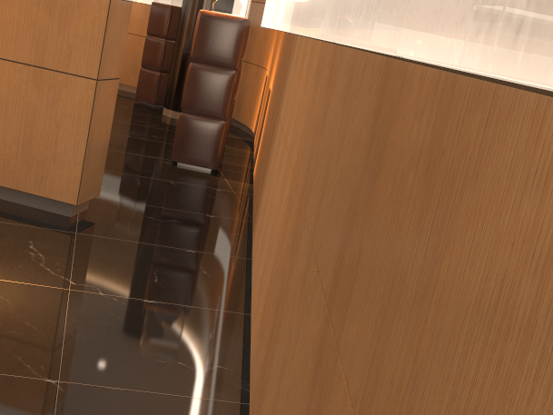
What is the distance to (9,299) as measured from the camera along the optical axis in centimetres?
370

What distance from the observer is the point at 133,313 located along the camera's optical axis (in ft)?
12.7

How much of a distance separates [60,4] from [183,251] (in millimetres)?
1741

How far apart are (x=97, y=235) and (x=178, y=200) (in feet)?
4.79

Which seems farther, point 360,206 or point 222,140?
point 222,140

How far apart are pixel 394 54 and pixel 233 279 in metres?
3.34

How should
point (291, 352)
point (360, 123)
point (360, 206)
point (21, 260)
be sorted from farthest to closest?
point (21, 260) → point (291, 352) → point (360, 123) → point (360, 206)

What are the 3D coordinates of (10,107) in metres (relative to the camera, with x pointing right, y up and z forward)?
(-1.73, 0.65, 5.12)

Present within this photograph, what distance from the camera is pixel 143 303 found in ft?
13.2

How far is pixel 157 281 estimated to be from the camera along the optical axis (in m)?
4.39

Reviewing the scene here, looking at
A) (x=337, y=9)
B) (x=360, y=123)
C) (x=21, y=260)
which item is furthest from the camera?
(x=21, y=260)

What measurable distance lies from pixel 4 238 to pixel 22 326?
4.04 feet

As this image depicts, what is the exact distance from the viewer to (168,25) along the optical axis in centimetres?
1155

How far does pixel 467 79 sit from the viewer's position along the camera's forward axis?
3.18 ft

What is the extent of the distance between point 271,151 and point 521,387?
4.61 m

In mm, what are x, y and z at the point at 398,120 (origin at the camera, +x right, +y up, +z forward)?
(196, 141, 1326)

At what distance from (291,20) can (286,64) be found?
39.0 inches

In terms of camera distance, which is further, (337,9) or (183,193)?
(183,193)

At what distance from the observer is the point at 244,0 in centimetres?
746

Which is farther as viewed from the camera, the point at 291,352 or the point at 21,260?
the point at 21,260

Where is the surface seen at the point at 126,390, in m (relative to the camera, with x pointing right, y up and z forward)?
(-0.58, -0.71, 3.10)

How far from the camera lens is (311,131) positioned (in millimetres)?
2776

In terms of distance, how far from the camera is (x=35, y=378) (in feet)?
9.92
